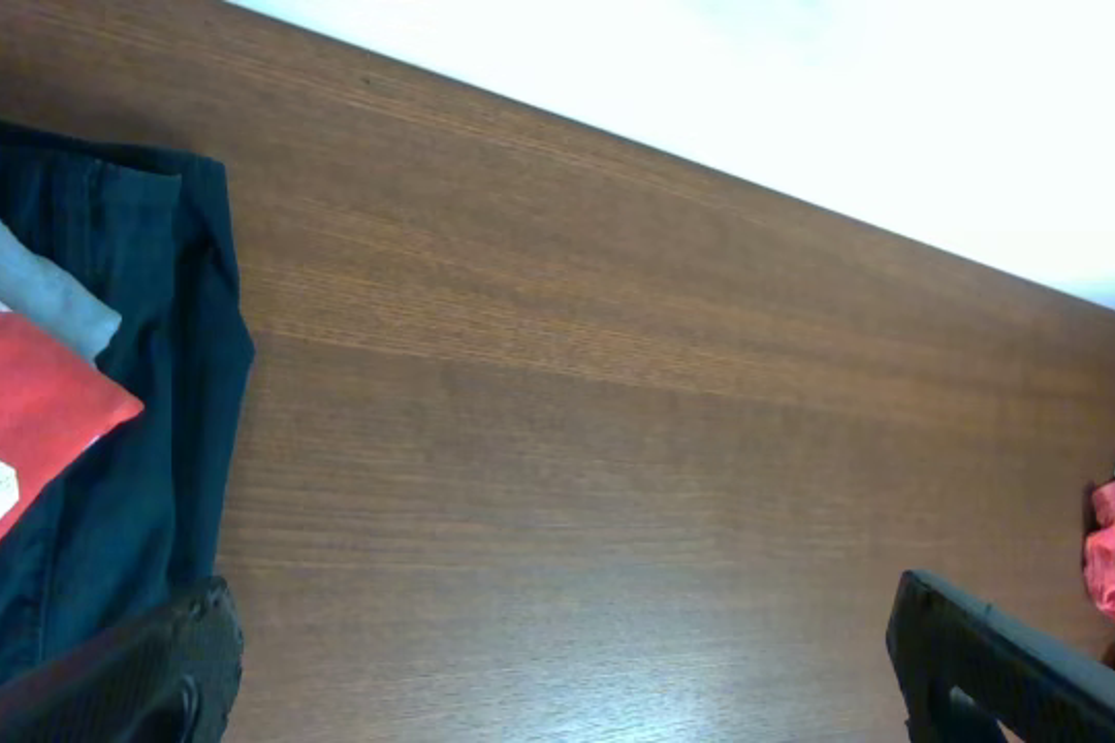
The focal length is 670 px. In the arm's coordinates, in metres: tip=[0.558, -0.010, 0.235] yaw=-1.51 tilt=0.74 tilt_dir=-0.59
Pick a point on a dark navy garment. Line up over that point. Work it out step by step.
Dark navy garment: pixel (116, 207)
Spot straight below the gripper: (309, 494)
Gap right in the picture: about -0.078 m
Gap up in the picture: about 0.105 m
Picture right, in the arm's axes = (cos(yaw), sin(yaw)) = (cos(-1.51), sin(-1.51)) = (0.061, -0.998)
Picture up, in the arm's axes = (-sin(yaw), cos(yaw)) = (0.998, 0.061)
Move = gap right * picture right + gap up * picture up = -0.078 * (0.061, -0.998) + 0.105 * (0.998, 0.061) = (0.100, 0.084) m
Target = tip + move = (0.558, -0.010) + (0.100, 0.084) = (0.658, 0.074) m
Distance to move = sqrt(0.100^2 + 0.084^2) = 0.131 m
Lined up already (within 0.02 m)? 0.131 >= 0.02, so no
